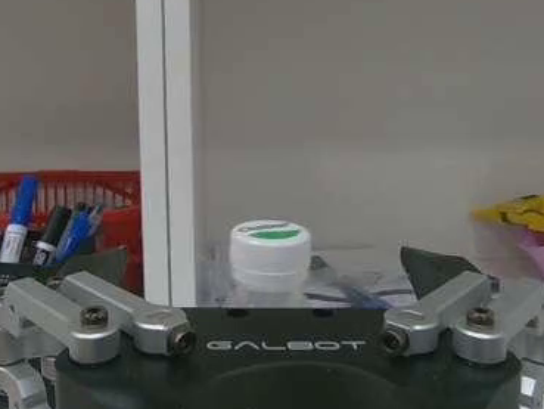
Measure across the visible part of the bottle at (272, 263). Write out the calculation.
Real span: about 3.0 cm
Edges: (230, 262), (308, 264)
Span in pixels = sqrt((308 - 230)^2 + (264 - 262)^2) = 78 px
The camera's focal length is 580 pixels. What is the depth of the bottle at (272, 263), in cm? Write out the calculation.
Distance = focal length * real span / span in pixels = 580 * 3.0 / 78 = 22.3 cm
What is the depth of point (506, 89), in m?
0.665
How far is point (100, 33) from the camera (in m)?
0.641
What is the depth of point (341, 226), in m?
0.684
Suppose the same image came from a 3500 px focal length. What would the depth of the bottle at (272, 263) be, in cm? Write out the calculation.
Distance = focal length * real span / span in pixels = 3500 * 3.0 / 78 = 134.6 cm
